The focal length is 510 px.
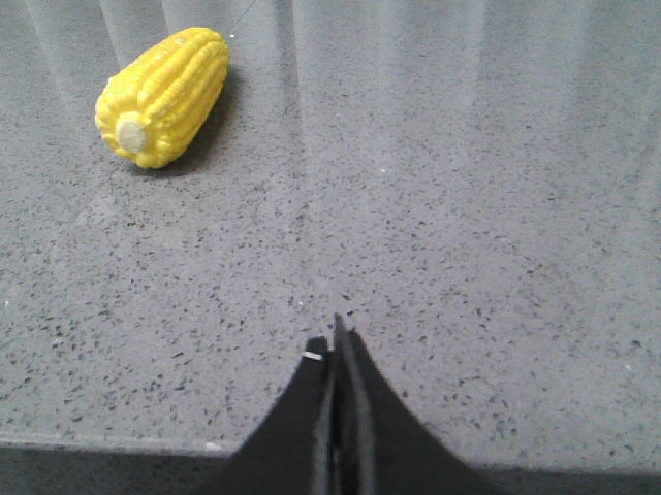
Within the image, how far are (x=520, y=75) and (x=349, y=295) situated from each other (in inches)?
10.56

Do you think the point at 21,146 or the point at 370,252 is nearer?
the point at 370,252

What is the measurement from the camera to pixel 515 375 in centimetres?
16.3

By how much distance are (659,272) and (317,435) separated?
181 mm

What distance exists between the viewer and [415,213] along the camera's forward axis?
0.239 m

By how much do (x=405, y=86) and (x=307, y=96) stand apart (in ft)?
0.239

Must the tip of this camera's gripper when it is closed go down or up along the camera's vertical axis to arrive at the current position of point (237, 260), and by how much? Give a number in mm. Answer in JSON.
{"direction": "up", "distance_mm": 21}

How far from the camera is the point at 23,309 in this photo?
196 mm

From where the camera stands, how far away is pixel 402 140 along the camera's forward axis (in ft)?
0.989

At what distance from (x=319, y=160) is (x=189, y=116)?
0.075 metres

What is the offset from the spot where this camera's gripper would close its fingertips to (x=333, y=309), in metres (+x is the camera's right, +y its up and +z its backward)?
(-0.001, 0.004, -0.073)

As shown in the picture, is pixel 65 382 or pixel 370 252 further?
pixel 370 252

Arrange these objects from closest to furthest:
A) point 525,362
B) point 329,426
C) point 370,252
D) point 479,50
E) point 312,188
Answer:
point 329,426
point 525,362
point 370,252
point 312,188
point 479,50

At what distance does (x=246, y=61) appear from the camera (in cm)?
43.7

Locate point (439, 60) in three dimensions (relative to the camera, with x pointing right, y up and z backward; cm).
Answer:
(9.1, 14.3, -41.6)

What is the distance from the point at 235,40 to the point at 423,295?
38.2 centimetres

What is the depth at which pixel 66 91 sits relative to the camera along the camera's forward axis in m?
0.391

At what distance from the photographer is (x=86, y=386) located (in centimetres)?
16.6

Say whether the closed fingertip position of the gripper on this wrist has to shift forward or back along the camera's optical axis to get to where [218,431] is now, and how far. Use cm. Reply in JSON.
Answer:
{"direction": "forward", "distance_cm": 3.4}

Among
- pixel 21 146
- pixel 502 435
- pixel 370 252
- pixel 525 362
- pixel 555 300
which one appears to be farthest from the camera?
pixel 21 146

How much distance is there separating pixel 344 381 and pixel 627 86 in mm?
358

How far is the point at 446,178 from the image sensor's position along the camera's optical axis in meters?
0.264

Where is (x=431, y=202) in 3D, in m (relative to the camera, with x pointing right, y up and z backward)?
(0.050, 0.016, -0.246)

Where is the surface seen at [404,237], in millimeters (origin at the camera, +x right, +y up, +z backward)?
(34, -1, -224)

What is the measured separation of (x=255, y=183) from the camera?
0.879 ft

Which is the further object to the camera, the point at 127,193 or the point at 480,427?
the point at 127,193

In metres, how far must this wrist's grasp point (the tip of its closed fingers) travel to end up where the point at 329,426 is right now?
0.036
